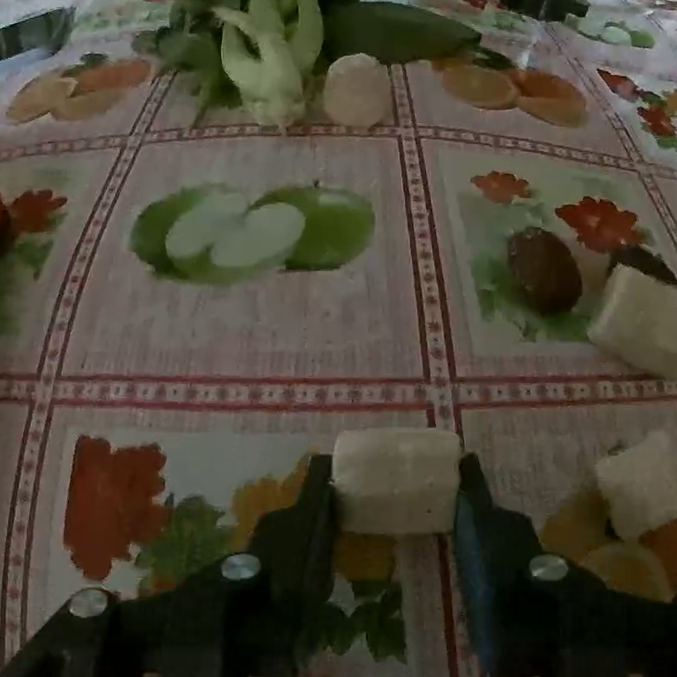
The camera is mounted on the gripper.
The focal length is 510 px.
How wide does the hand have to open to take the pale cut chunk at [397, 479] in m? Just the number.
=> 0.03
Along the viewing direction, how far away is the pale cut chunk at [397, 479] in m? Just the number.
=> 0.11
